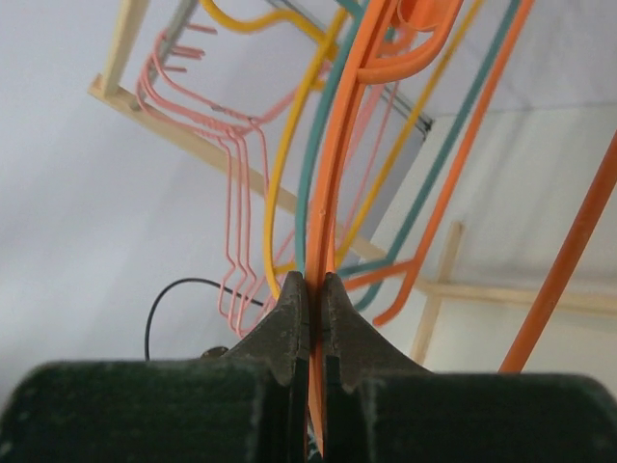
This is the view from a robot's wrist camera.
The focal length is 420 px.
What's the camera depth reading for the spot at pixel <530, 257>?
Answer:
0.617 meters
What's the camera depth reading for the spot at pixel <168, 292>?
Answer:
0.899 meters
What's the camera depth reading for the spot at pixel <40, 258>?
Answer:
0.794 meters
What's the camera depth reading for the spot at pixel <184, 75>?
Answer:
0.824 meters
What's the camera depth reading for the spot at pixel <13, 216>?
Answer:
0.763 meters
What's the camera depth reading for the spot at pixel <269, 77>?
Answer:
0.887 meters
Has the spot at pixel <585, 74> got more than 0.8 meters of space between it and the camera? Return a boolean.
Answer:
false
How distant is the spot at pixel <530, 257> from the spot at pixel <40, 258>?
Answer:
0.860 meters
